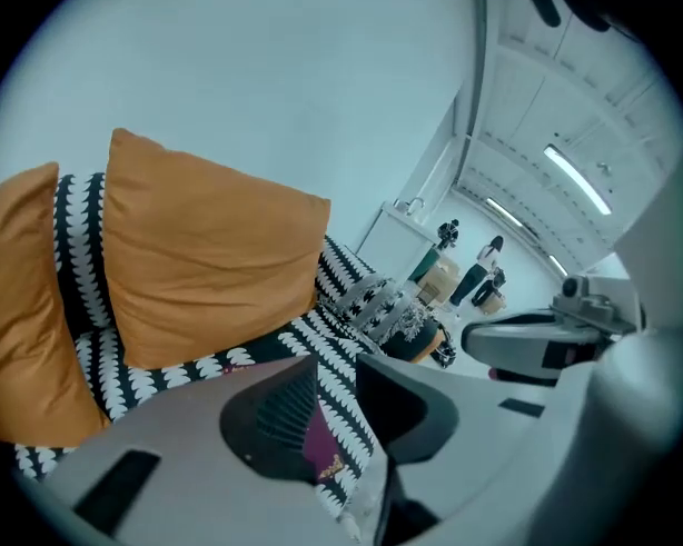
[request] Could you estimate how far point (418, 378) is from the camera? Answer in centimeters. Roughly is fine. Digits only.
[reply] 6
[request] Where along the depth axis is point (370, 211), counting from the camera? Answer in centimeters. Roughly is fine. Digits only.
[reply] 118
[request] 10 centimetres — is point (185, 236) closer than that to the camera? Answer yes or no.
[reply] no
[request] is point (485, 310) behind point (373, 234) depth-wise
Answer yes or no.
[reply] yes
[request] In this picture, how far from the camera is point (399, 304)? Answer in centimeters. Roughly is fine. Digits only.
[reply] 49
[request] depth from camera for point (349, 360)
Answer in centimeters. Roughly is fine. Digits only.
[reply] 43
